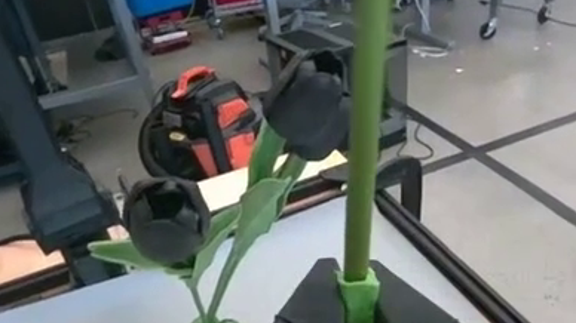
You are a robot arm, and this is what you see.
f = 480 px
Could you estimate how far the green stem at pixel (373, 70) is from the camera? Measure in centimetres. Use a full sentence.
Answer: The green stem at pixel (373, 70) is at a depth of 8.2 centimetres.
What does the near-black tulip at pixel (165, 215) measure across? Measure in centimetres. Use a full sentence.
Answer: Width-wise, the near-black tulip at pixel (165, 215) comes in at 3.3 centimetres.
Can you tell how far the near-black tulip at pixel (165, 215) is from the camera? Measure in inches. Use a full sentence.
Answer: In this image, the depth of the near-black tulip at pixel (165, 215) is roughly 7.1 inches.
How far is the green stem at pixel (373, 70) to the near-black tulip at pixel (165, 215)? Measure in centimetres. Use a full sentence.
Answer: The real-world distance between the green stem at pixel (373, 70) and the near-black tulip at pixel (165, 215) is approximately 12.1 centimetres.
